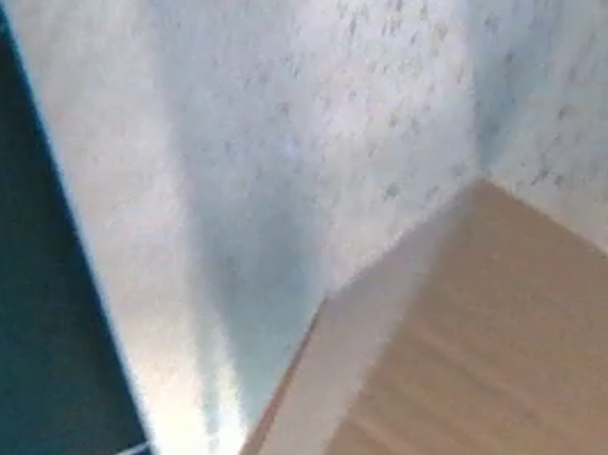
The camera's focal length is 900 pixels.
Q1. Find the depth of the spot at (245, 168).
A1. About 0.423 m

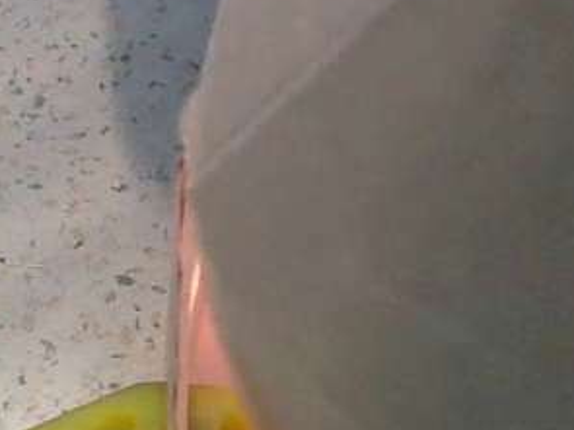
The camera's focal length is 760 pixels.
Q2. Find the depth of the spot at (76, 80).
A2. About 0.216 m

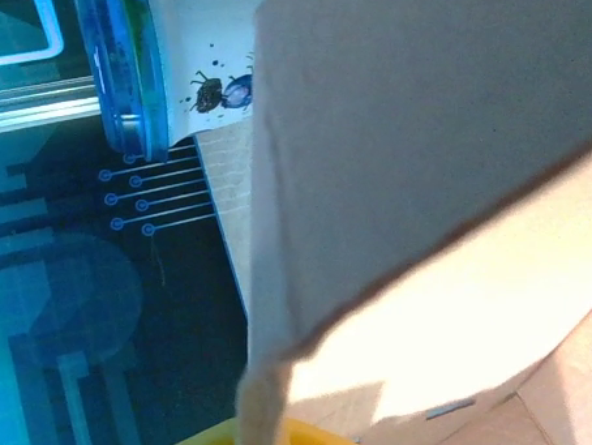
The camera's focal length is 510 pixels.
Q3. Find the depth of the spot at (118, 185).
A3. About 0.708 m

